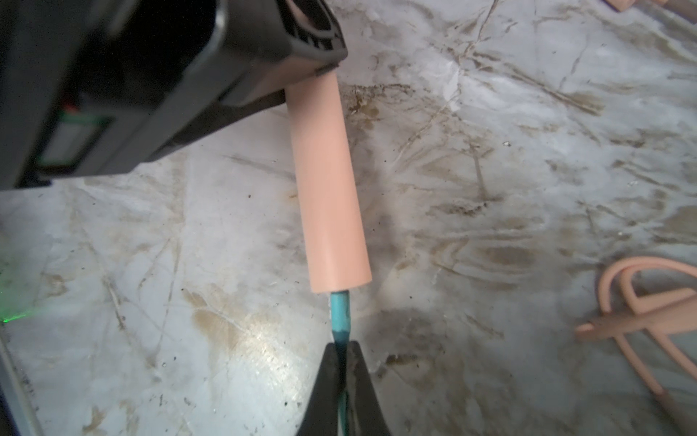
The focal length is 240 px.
Query: Which has more distance from the camera: the spot at (272, 178) or the spot at (484, 402)?
(1) the spot at (484, 402)
(2) the spot at (272, 178)
Result: 2
Query: Which has more distance from the camera: the spot at (423, 73) or the spot at (294, 274)?
(1) the spot at (294, 274)
(2) the spot at (423, 73)
Result: 2
Query: Which has more distance from the camera: the spot at (576, 216) or the spot at (398, 18)?
(1) the spot at (576, 216)
(2) the spot at (398, 18)
Result: 2
Query: What's the depth to the spot at (95, 350)?
(1) 136 mm
(2) 35 mm
(3) 69 mm
Result: 1
